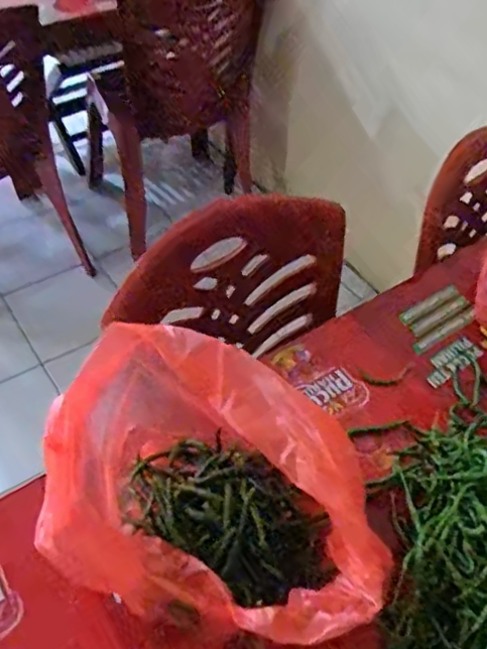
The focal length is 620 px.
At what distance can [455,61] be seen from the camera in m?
1.929

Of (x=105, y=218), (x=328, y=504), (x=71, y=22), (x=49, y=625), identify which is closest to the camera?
(x=328, y=504)

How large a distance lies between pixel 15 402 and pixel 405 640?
4.628ft

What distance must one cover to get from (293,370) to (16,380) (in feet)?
3.852

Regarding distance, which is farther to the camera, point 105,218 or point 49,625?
point 105,218

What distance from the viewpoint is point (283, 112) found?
2006 millimetres

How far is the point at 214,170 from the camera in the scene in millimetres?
2290

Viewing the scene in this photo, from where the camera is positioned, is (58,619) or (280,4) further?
(280,4)

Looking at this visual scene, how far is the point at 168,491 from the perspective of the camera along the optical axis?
2.079 feet

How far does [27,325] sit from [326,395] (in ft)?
4.593

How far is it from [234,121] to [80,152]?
23.96 inches

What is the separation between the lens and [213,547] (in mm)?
594

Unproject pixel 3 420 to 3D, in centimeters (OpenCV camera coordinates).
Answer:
(-65.7, 26.1, 174.4)

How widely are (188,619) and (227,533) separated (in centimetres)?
7.9

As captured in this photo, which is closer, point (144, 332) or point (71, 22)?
point (144, 332)

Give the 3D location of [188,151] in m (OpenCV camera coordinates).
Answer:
(-0.203, -0.634, 2.237)

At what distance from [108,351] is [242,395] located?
132 millimetres

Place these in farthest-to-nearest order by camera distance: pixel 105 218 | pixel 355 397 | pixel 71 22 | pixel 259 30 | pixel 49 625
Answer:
pixel 105 218 → pixel 259 30 → pixel 71 22 → pixel 355 397 → pixel 49 625

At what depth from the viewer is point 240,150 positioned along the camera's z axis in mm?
2132

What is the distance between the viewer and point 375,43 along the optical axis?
183.9 cm

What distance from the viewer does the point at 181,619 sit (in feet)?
1.903

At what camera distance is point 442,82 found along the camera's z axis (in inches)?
70.59

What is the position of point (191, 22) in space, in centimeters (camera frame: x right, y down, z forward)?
(-13.8, -79.4, 158.2)
